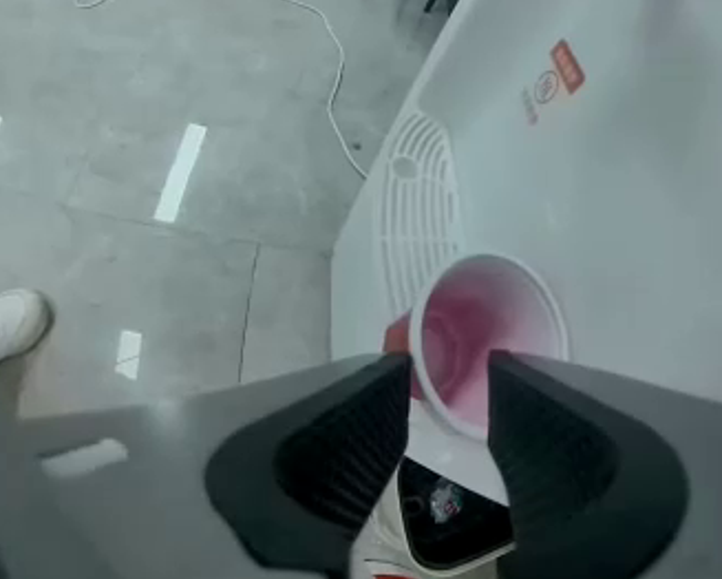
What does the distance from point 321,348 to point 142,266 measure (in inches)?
13.99

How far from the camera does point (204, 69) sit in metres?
0.701

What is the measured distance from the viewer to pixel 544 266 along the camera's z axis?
0.455 ft

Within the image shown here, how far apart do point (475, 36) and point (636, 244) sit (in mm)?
162

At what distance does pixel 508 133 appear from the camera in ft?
0.530

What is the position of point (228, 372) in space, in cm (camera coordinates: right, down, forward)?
(-22.7, 14.6, 59.9)

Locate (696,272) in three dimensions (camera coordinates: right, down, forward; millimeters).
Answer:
(99, 2, 70)

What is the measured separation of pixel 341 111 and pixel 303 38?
288 mm

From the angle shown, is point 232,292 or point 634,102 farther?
point 232,292

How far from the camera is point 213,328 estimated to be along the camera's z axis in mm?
609

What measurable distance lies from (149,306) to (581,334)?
66.0 centimetres

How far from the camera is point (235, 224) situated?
0.654 metres

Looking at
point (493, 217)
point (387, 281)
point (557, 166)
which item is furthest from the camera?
point (387, 281)

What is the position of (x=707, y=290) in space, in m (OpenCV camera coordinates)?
(0.099, 0.008, 0.067)

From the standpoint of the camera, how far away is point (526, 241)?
150 millimetres

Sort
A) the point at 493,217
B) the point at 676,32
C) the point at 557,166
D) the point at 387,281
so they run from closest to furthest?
the point at 676,32 → the point at 557,166 → the point at 493,217 → the point at 387,281

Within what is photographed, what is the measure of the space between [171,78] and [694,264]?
37.70 inches

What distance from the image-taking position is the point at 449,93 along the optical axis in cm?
20.5

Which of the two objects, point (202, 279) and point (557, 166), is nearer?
point (557, 166)

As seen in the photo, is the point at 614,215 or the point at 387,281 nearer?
the point at 614,215

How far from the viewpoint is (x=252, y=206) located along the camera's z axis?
66.9 centimetres

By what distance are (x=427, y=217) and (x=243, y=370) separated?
49.6 cm

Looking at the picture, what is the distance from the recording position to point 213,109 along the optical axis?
2.263 feet
